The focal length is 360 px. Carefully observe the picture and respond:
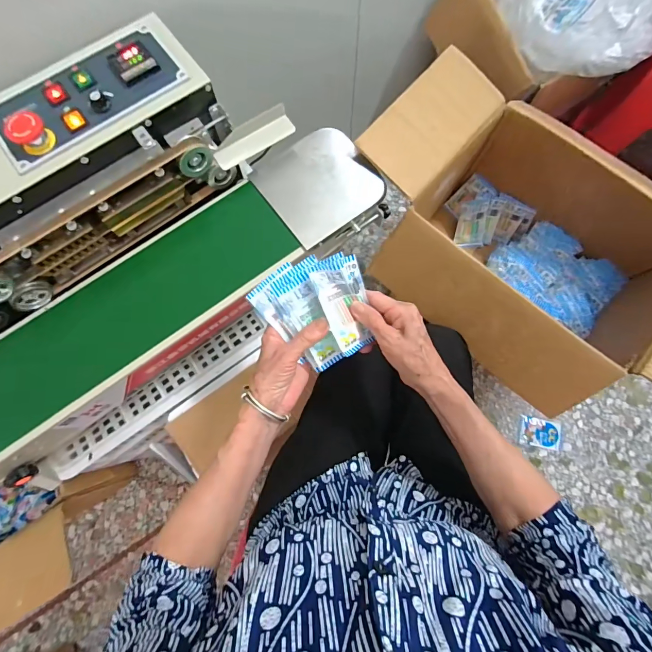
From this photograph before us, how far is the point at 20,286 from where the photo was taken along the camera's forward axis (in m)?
0.46

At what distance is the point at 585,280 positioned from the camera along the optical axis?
701mm

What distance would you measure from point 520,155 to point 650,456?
77.0cm

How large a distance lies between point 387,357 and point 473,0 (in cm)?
74.4

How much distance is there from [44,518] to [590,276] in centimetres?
107.4

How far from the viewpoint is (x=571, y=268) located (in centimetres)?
70.9

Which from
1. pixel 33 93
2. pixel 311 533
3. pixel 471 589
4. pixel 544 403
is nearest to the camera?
pixel 471 589

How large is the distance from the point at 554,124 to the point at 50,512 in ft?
3.48

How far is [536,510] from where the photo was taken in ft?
1.11

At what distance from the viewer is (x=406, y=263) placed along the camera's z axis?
0.57 metres

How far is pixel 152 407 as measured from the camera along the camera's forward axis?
61.7 cm

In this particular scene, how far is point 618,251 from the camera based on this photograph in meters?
0.66

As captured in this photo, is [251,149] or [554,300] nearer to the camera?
[251,149]

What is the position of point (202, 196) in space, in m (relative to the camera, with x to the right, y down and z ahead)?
(-0.189, -0.199, 0.549)

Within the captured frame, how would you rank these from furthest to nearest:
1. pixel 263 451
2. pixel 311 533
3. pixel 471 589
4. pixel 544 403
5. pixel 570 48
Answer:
pixel 570 48
pixel 544 403
pixel 263 451
pixel 311 533
pixel 471 589

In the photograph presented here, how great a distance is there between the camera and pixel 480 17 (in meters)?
0.68

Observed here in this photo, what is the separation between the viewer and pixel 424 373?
35.8cm

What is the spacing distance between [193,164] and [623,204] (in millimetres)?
664

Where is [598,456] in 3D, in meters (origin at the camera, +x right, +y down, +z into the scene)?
(0.652, 0.311, 0.858)

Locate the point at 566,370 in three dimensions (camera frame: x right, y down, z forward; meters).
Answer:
(0.348, 0.064, 0.520)

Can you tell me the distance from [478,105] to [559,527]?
57.4cm

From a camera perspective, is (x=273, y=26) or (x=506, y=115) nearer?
(x=506, y=115)

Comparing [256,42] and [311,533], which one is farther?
[256,42]
